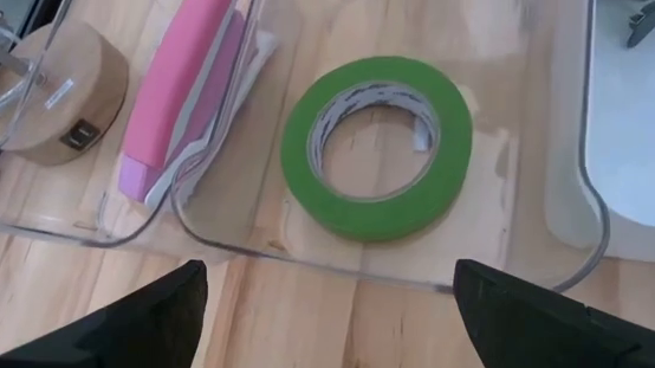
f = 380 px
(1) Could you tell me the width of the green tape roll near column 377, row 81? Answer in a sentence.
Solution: Side to side, the width of the green tape roll near column 377, row 81 is about 4.5 in.
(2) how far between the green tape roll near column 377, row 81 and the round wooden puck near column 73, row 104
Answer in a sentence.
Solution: The green tape roll near column 377, row 81 and the round wooden puck near column 73, row 104 are 10.4 in apart.
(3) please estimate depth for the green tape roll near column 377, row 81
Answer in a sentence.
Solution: Along the camera's viewing axis, the green tape roll near column 377, row 81 is 9.7 in out.
